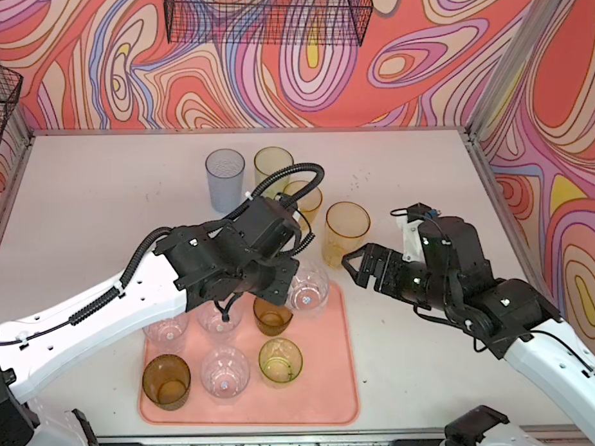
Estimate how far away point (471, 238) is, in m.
0.576
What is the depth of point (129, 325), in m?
0.473
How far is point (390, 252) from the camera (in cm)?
68.0
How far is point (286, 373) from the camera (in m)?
0.841
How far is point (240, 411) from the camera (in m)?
0.813
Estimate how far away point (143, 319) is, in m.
0.479
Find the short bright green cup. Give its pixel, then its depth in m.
(280, 361), 0.850 m
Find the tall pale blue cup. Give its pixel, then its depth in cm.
(224, 167), 104.4 cm
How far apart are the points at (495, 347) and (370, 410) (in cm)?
34.1
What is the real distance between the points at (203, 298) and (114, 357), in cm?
46.3
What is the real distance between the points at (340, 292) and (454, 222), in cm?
38.0
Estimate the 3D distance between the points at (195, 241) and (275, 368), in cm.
44.5
